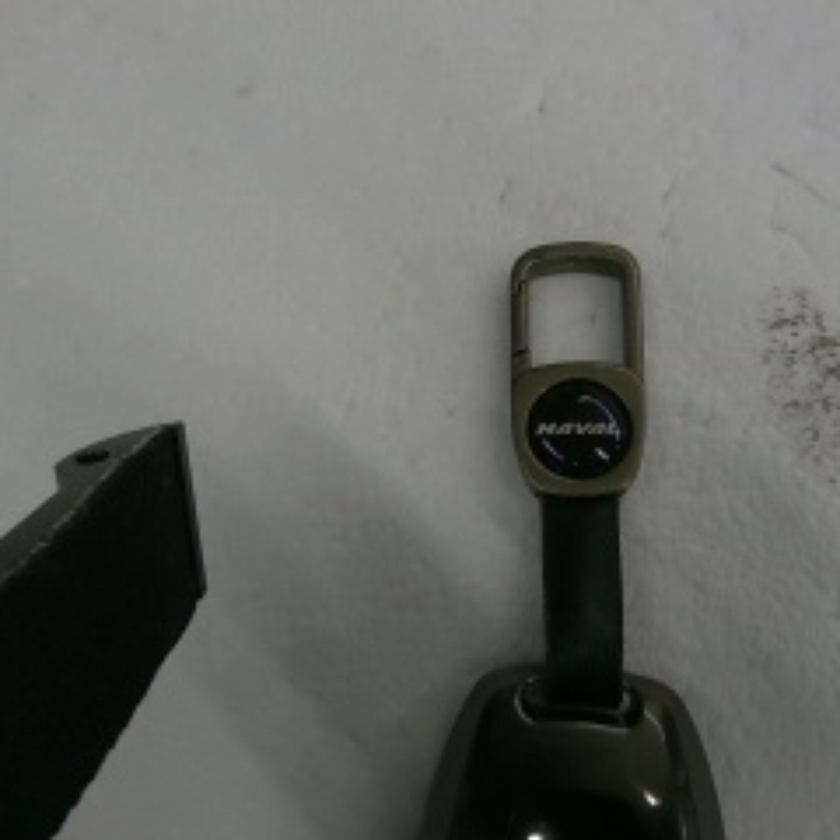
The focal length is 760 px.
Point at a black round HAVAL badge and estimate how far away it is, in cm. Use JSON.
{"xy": [575, 418], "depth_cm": 11.5}
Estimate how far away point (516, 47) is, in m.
0.140
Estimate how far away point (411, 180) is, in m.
0.135
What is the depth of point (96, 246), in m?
0.137
